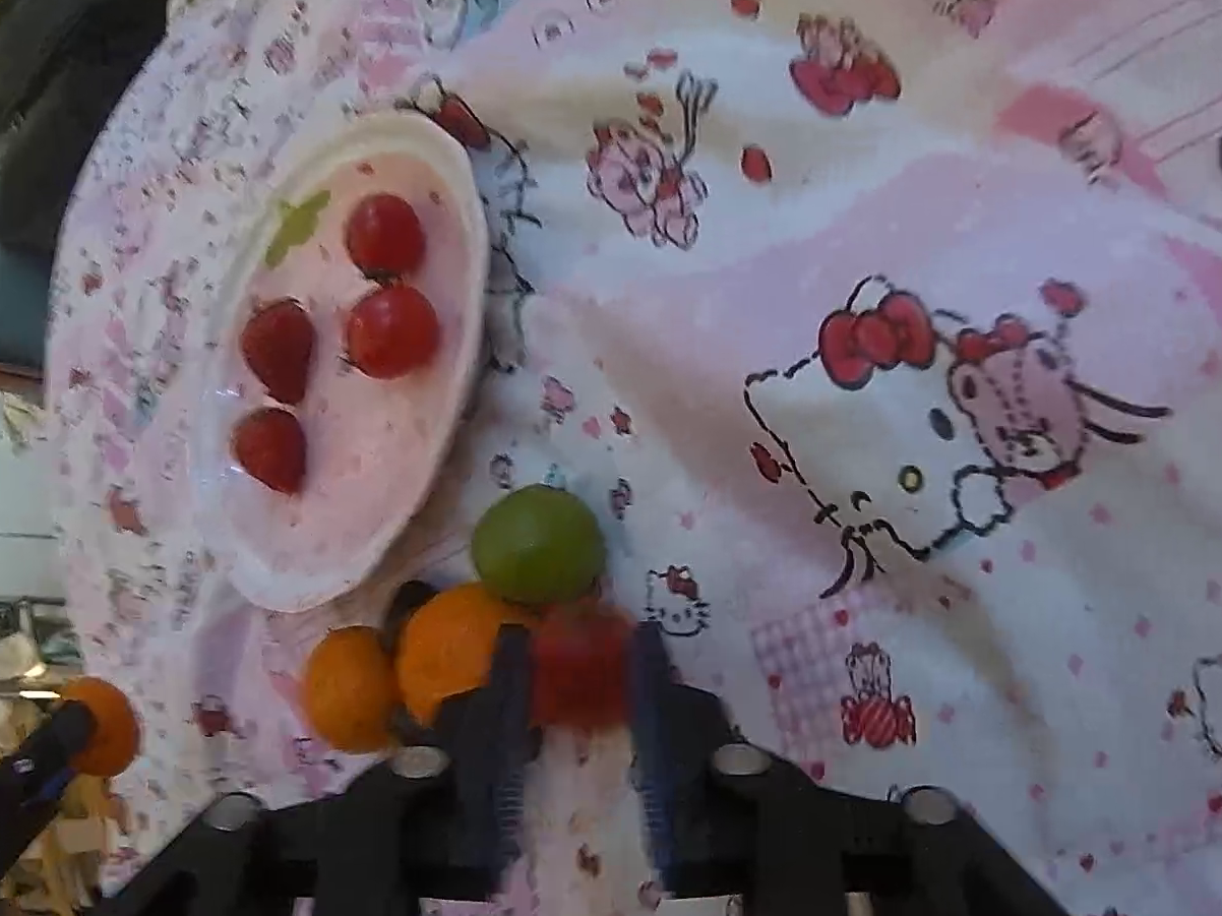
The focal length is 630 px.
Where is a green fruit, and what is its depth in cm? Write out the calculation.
Location: (540, 544)
Endpoints: (476, 572), (597, 523)
Size in the image = sqrt((597 - 476)^2 + (572 - 523)^2) = 131 px
Actual size: about 3.3 cm
Depth = focal length * actual size / size in the image = 630 * 3.3 / 131 = 15.9 cm
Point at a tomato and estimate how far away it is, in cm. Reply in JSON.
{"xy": [392, 332], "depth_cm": 19.8}
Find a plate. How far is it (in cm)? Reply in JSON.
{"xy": [376, 438], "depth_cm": 22.6}
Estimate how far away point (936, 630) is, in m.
0.102
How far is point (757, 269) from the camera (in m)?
0.132
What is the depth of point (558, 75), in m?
0.165
